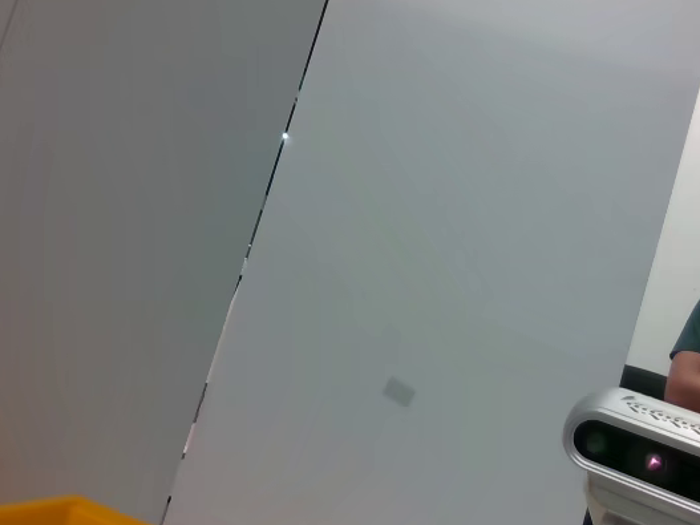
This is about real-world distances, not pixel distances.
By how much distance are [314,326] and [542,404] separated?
239mm

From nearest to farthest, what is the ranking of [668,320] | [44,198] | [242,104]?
[44,198], [242,104], [668,320]

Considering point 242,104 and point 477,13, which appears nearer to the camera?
point 242,104

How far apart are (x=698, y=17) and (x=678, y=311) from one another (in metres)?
1.504

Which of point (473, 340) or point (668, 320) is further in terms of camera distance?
point (668, 320)

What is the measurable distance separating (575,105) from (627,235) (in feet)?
0.463

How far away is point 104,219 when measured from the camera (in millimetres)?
618

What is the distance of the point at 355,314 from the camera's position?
0.831 meters

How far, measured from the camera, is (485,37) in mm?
854

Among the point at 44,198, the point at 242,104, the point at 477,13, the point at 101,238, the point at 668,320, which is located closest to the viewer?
the point at 44,198

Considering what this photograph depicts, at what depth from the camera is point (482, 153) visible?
2.748 ft

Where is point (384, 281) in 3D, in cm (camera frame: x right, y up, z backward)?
(3.6, -1.9, -83.2)

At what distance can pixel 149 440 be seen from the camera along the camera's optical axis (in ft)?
2.507

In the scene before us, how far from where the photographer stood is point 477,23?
85.8 centimetres

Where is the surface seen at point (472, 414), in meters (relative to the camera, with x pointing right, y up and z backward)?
(0.121, -0.150, -0.802)

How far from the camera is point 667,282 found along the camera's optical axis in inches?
85.97

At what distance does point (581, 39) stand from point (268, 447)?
522 millimetres

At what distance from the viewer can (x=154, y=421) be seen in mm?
764

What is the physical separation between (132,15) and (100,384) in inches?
11.62

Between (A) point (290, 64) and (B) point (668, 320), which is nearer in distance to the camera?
(A) point (290, 64)

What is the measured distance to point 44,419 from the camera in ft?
2.004

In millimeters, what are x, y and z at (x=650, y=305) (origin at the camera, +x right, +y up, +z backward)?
(803, -115, -2211)

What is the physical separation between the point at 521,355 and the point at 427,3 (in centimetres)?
38.2
